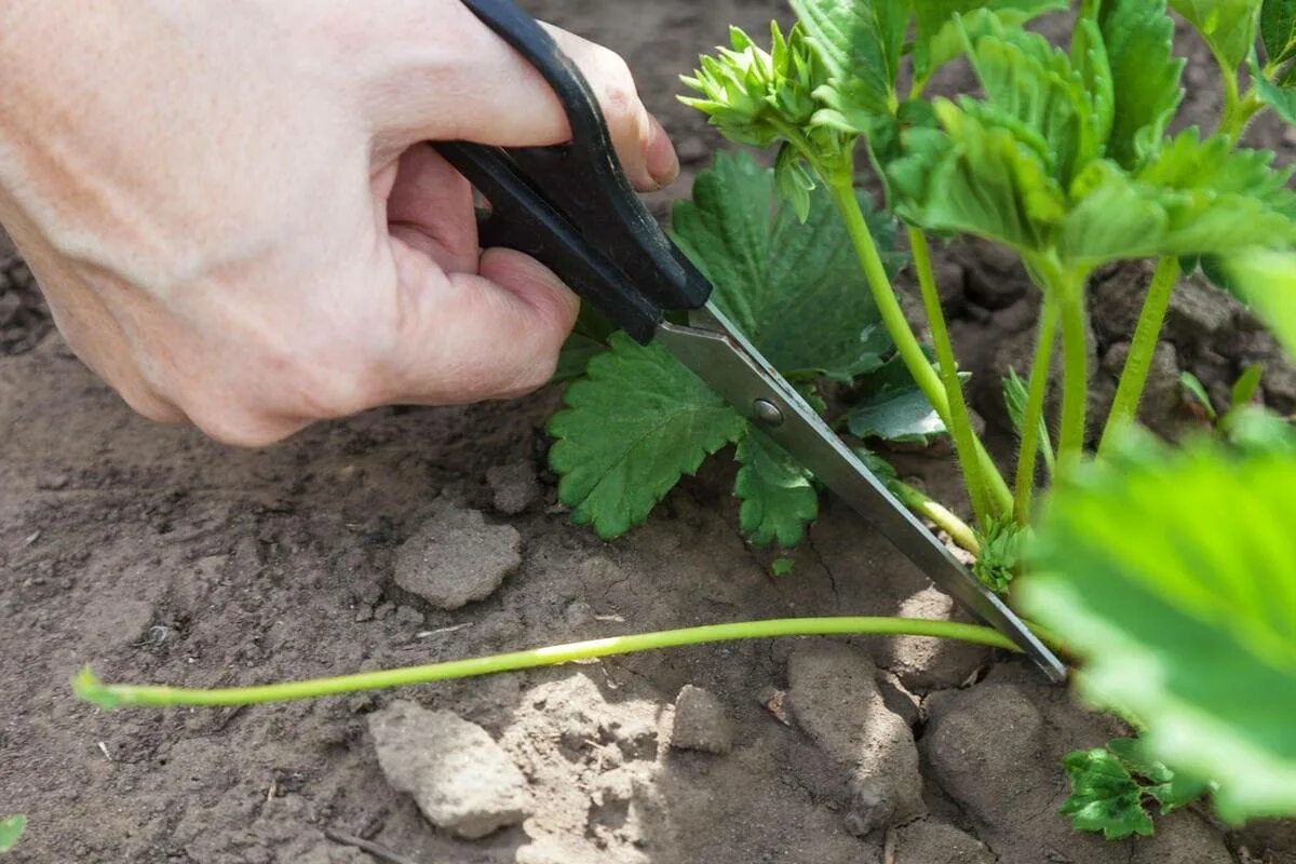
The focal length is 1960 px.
Is it the scissor blade near (835, 467) or the small stone near (856, 732) that's larger? Answer in JSON. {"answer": "scissor blade"}
Work out how long the green stem near (513, 662) is. I need it in inches. Answer in JSON. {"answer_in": 6.5}
Which is closer: the green stem near (513, 662), the green leaf near (785, 270)? Answer in JSON. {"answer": "green stem"}
